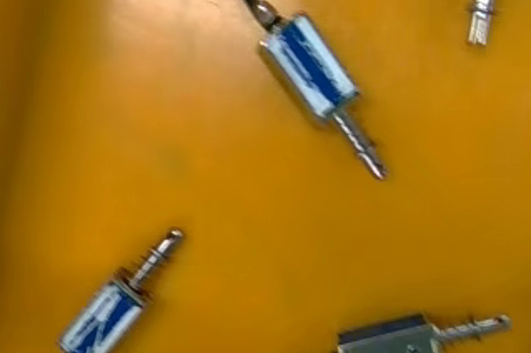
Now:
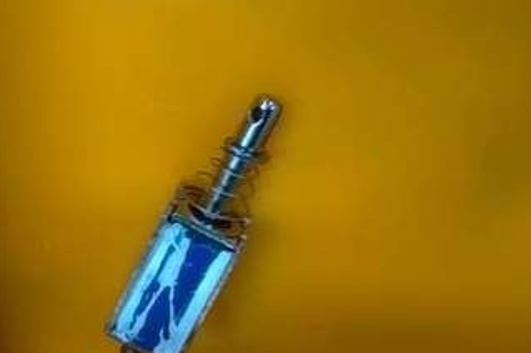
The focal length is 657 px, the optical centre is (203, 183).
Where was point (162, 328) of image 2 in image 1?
[89, 347]
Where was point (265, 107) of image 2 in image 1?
[175, 233]
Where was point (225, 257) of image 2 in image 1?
[136, 309]
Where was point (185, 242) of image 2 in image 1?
[117, 296]
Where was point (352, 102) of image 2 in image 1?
[220, 241]
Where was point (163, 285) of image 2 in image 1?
[97, 320]
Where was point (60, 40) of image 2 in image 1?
[74, 174]
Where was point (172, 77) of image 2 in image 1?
[130, 207]
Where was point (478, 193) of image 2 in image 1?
[276, 304]
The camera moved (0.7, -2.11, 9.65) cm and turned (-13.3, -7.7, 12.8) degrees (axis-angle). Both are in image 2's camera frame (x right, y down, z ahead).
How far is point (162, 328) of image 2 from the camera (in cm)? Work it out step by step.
Same point in image 1: (89, 347)
Lens distortion: small
With the camera's turn undone = (89, 347) rotated by (13.3, 7.7, -12.8) degrees = (201, 202)
Shift in y = 202 - 328 = -126 px
Pixels from centre = 202 - 183 = 19 px
Depth = (focal length * move down - pixels from centre * move ahead) / shift = (657 * (-2.11) - 19 * 9.65) / (-126) = (-1386.27 - 183.35) / (-126) = -1569.62 / (-126) = 12.5 cm
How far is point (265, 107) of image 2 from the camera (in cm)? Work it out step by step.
Same point in image 1: (175, 233)
Lens distortion: small
With the camera's turn undone = (175, 233) rotated by (13.3, 7.7, -12.8) degrees = (258, 76)
Shift in y = 76 - 107 = -31 px
Pixels from centre = 76 - 183 = -107 px
Depth = (focal length * move down - pixels from centre * move ahead) / shift = (657 * (-2.11) - (-107) * 9.65) / (-31) = (-1386.27 - (-1032.55)) / (-31) = -353.72 / (-31) = 11.4 cm
